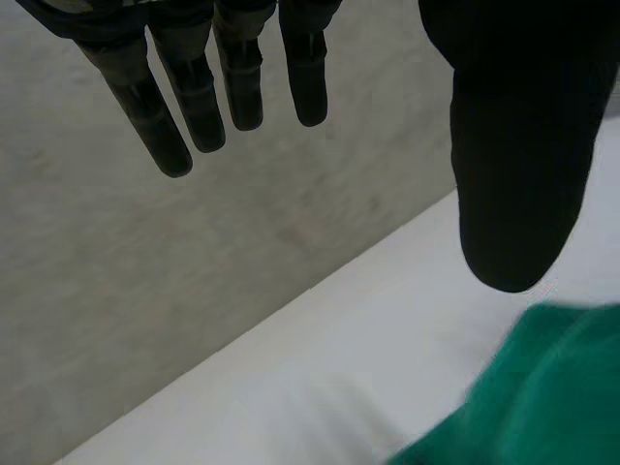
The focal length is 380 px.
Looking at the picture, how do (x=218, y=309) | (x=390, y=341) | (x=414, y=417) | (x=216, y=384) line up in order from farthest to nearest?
1. (x=218, y=309)
2. (x=216, y=384)
3. (x=390, y=341)
4. (x=414, y=417)

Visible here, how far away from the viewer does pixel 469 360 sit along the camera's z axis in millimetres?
330

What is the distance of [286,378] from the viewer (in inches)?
18.11

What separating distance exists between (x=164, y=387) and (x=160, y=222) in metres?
0.28

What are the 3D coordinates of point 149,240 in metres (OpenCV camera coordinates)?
(-0.267, 0.008, 0.628)

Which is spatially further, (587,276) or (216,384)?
(216,384)

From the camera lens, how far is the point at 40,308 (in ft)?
1.91

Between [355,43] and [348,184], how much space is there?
0.896ft

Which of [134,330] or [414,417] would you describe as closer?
[414,417]

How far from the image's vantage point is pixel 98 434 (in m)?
0.61

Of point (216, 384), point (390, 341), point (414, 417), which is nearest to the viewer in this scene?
point (414, 417)

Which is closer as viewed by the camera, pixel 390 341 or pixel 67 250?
pixel 390 341

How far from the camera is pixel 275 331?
0.61 meters

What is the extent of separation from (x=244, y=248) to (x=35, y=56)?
429 mm

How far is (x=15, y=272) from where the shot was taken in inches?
22.37

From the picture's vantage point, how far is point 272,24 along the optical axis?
0.68 m

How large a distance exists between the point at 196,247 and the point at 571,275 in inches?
20.98

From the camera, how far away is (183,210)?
0.64 m

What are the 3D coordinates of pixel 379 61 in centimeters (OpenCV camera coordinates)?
(13.5, -34.5, 74.8)

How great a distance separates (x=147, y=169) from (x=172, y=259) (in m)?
0.15

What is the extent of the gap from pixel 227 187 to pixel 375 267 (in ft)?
0.95

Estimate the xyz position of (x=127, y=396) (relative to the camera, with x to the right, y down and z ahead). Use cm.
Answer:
(-30.5, 26.8, 62.8)

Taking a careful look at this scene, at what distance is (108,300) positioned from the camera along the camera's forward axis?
0.61 metres
